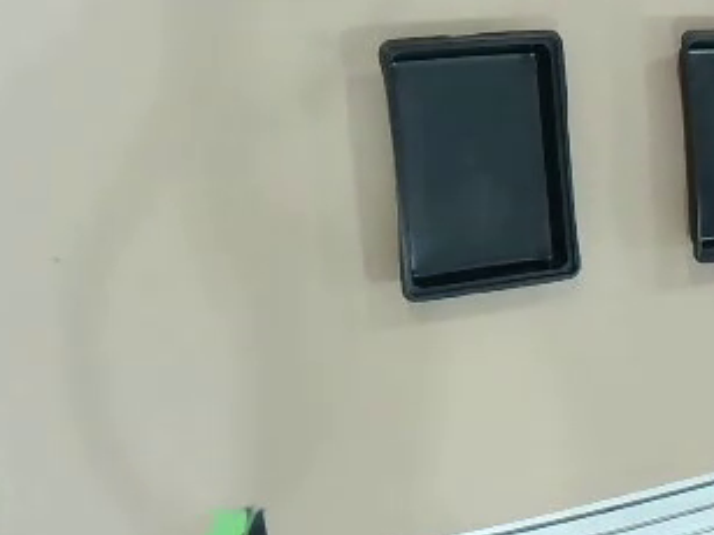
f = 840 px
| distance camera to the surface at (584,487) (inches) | 27.1 |
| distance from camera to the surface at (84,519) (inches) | 25.2 |
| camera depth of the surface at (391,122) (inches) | 23.5 |
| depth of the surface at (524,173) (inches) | 25.1 |
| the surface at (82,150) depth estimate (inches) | 23.4 |
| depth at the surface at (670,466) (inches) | 27.4 |
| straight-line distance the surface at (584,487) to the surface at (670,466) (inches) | 3.3 |
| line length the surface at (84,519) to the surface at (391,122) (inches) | 15.6 |
